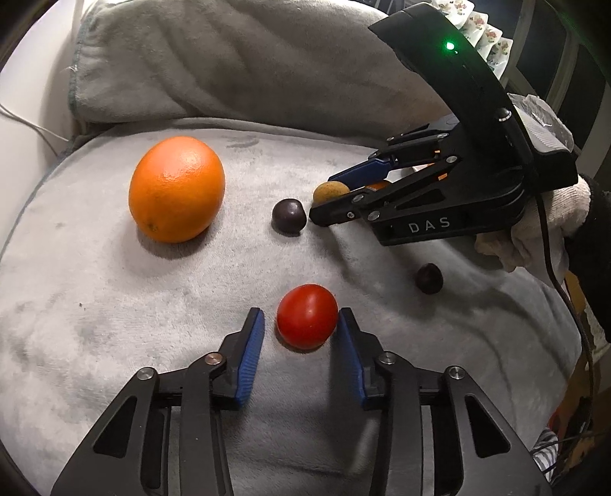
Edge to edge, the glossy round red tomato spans 3 cm.
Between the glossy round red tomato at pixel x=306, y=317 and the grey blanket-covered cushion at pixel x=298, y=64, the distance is 26 cm.
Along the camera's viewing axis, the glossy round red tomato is 10 cm out.
